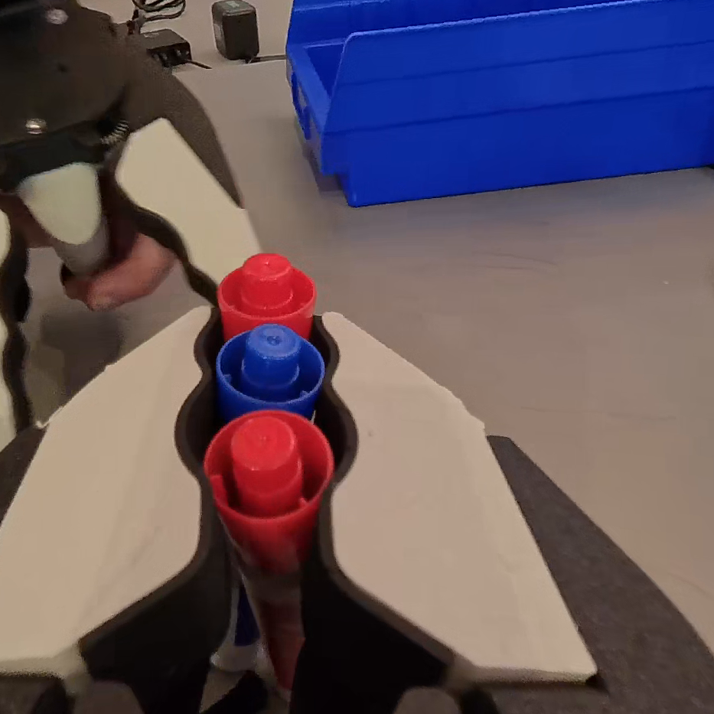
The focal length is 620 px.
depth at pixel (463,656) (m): 0.065
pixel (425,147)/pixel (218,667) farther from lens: pixel (425,147)
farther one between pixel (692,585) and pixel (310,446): pixel (692,585)
